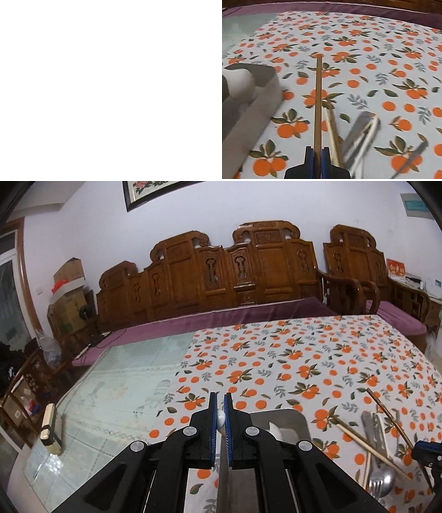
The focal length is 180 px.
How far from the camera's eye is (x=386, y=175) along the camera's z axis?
0.655ft

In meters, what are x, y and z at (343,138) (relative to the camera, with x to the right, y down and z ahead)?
(0.016, 0.066, 0.245)

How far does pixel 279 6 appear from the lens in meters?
1.240

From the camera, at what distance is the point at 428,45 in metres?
0.453

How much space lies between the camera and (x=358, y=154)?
0.736ft

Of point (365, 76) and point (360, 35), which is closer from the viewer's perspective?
point (365, 76)

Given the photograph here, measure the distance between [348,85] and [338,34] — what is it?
0.727ft

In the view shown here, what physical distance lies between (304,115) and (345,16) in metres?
0.463

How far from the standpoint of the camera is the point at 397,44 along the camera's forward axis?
1.475 feet

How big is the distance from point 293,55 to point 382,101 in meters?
0.238

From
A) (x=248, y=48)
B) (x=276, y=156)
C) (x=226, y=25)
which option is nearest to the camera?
(x=276, y=156)

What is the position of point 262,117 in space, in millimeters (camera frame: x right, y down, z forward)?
(-101, 40, 252)

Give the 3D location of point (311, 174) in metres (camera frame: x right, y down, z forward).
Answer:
(-0.010, 0.043, 0.087)

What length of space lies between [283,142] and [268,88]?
3.18 inches

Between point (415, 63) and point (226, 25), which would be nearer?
point (415, 63)

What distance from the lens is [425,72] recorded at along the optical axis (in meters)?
0.354

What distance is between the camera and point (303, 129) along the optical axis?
0.849ft

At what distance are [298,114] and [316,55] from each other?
6.93 inches

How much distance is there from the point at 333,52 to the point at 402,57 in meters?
0.161

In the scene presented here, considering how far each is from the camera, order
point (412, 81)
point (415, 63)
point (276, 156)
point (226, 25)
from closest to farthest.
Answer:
point (276, 156) → point (412, 81) → point (415, 63) → point (226, 25)

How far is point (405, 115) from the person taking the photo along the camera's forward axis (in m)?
0.271

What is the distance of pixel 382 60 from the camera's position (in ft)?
1.279

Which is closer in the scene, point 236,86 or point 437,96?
point 236,86
